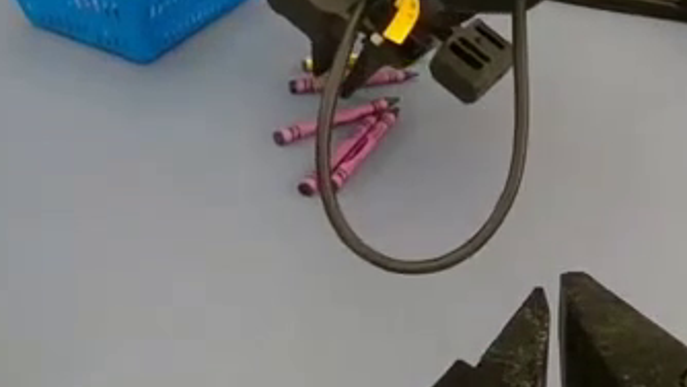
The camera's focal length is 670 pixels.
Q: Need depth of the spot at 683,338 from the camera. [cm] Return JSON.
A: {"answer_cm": 32.4}
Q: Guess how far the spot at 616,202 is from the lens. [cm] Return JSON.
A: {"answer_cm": 39.8}
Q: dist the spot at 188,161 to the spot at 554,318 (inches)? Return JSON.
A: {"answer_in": 8.6}
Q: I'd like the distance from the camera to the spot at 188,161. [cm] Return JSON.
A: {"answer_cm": 39.4}
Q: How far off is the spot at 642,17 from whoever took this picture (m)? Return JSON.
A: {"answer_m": 0.590}
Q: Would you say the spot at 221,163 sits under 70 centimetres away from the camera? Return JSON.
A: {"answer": true}
